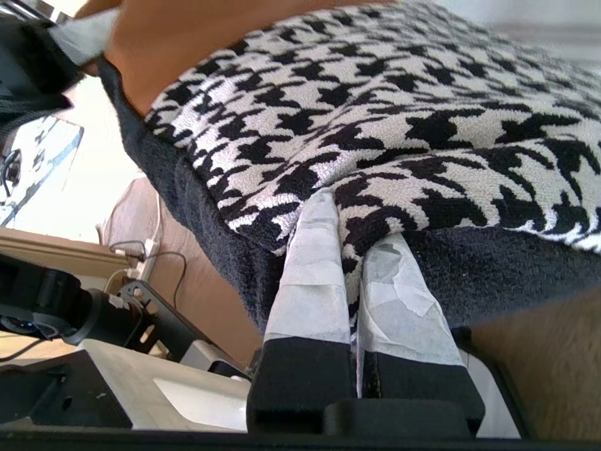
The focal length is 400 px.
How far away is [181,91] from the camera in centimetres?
22.0

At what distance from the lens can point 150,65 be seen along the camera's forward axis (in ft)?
0.800

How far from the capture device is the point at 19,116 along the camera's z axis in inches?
11.09

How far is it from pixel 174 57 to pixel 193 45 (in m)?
0.015

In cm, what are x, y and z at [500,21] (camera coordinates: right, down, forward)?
(33.8, -34.5, 67.5)

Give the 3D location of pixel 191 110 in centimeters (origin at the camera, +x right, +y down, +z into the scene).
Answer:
(-5.7, -6.0, 21.2)

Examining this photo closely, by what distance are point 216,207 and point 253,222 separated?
1.14 inches

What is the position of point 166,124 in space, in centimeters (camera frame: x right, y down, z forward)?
(-7.1, -5.4, 21.6)

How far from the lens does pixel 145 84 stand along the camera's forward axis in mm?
240

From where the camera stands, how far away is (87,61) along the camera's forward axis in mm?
277

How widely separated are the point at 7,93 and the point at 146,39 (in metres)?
0.106

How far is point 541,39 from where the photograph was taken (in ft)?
2.059

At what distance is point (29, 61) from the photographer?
26.5 centimetres

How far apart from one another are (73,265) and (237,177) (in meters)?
1.528

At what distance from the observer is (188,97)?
0.217 m

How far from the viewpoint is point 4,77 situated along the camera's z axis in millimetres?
262

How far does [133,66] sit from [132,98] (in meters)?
0.022
